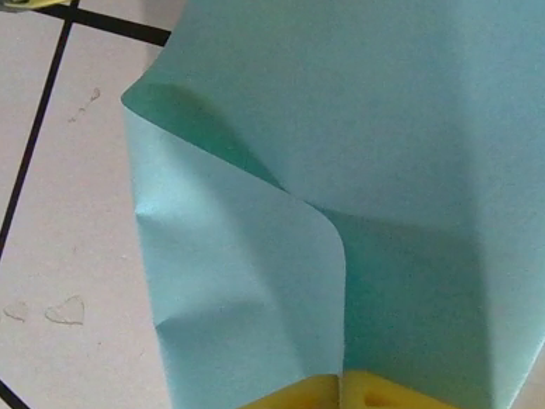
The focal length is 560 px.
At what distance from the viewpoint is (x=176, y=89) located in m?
0.127

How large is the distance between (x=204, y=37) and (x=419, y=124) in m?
0.056

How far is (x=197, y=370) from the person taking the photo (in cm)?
11.5

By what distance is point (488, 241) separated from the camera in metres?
0.084

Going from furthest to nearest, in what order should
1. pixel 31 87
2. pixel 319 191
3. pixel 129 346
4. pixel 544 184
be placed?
pixel 31 87
pixel 129 346
pixel 319 191
pixel 544 184

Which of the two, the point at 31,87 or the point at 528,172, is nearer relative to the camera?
the point at 528,172

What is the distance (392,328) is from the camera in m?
0.091

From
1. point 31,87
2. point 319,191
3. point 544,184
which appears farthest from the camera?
point 31,87

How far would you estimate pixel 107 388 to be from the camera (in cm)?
13.1

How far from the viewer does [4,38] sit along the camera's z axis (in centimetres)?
17.2

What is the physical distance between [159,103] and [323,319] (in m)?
0.063

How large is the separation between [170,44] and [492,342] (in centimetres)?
9.4

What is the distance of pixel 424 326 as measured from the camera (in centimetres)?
8.8

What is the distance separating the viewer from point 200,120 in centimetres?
12.1

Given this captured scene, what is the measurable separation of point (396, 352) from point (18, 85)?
0.133 meters

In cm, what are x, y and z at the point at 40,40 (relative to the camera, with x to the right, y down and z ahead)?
(-6.5, -4.6, 16.1)

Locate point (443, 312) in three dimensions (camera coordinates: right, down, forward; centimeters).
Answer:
(2.7, 1.7, 8.7)

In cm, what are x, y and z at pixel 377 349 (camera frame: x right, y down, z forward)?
(1.8, 2.4, 9.3)

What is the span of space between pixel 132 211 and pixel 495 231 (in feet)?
0.270

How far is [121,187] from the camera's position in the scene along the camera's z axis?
135 mm

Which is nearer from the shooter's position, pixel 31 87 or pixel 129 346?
pixel 129 346

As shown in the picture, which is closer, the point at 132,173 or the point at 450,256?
the point at 450,256
